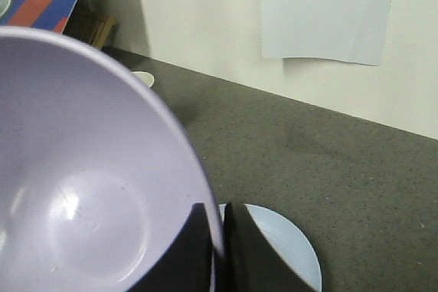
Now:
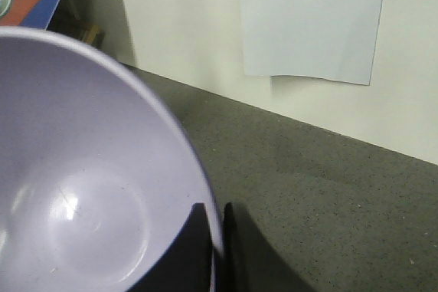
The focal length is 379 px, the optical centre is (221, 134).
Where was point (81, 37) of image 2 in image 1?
[96, 30]
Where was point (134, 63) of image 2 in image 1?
[147, 54]
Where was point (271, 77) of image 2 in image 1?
[284, 60]
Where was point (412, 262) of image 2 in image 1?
[423, 226]
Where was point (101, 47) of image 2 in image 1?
[115, 38]
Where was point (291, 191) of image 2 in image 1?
[306, 167]
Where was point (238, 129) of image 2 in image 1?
[253, 113]
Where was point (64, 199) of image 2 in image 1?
moved
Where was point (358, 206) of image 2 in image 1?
[371, 179]
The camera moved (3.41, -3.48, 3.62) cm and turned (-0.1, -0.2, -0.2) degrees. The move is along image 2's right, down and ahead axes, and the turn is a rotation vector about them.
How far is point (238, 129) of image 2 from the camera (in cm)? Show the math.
In image 1: (253, 113)
Lens distortion: small
Without the rotation = (253, 113) rotated by (0.1, 0.2, 0.2) degrees = (254, 112)
Shift in y = 112 − 129 = -17 px
Pixels from centre = 112 − 134 = -22 px
Depth = (focal length × move down − pixels from centre × move ahead) ÷ shift = (379 × (-3.48) − (-22) × 3.62) ÷ (-17) = (-1318.92 − (-79.64)) ÷ (-17) = -1239.28 ÷ (-17) = 72.9 cm
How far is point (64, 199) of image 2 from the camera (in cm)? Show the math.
In image 1: it moved, so can't triangulate
Estimated depth ≈ 16.1 cm
